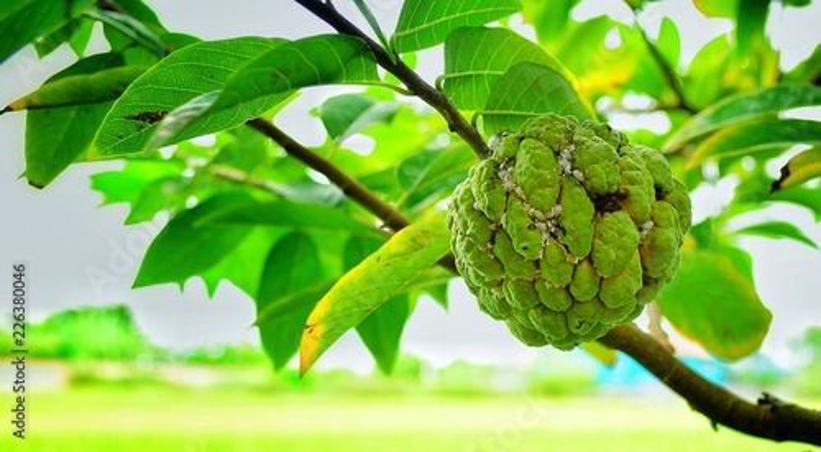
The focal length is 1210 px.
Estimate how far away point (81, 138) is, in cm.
52.2
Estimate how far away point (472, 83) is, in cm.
47.6
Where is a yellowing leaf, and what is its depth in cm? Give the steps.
Position in the image: (373, 285)
Endpoints: (299, 350), (444, 221)
Apparent size = sqrt((444 - 299)^2 + (350 - 221)^2) = 194 px
Physical size ≈ 7.4 cm
Depth = focal length * physical size / apparent size = 1210 * 7.4 / 194 = 46.2 cm
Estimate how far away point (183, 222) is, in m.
0.635
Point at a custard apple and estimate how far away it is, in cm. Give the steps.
Position in the image: (567, 229)
Endpoints: (457, 267), (685, 189)
Apparent size = sqrt((685 - 457)^2 + (267 - 189)^2) = 241 px
Physical size ≈ 8.5 cm
Depth = focal length * physical size / apparent size = 1210 * 8.5 / 241 = 42.7 cm
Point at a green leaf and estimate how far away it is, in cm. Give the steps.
Position in the image: (178, 92)
Endpoints: (91, 153), (283, 40)
Apparent size = sqrt((283 - 91)^2 + (153 - 40)^2) = 223 px
Physical size ≈ 7.5 cm
Depth = focal length * physical size / apparent size = 1210 * 7.5 / 223 = 40.7 cm
